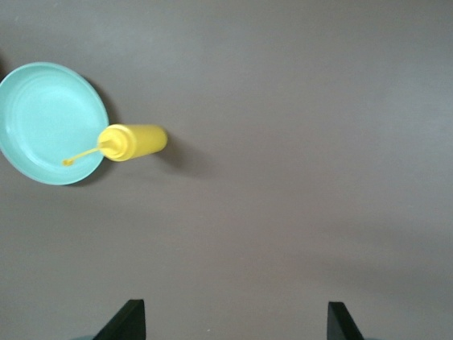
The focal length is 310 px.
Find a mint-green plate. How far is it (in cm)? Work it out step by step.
Pixel: (52, 112)
Endpoints: (54, 64), (54, 184)
Size in the image = 184 - 64 = 120 px
Physical size ≈ 19.8 cm
Distance from the camera = focal length × physical size / size in the image = 310 × 19.8 / 120 = 51.1 cm
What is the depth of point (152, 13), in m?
0.491
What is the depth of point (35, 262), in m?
0.600
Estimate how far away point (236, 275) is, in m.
0.585
